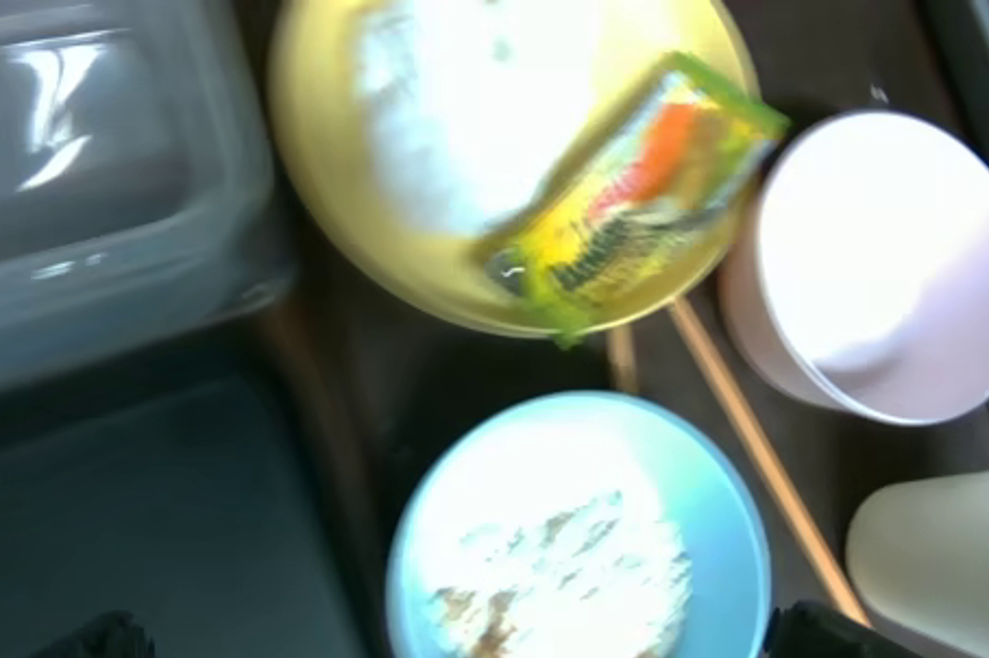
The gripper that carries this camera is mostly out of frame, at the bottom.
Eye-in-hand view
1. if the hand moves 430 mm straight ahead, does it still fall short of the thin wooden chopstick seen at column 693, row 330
no
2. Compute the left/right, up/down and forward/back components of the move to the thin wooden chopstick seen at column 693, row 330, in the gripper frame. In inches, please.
right 3.9 in / down 1.3 in / forward 8.0 in
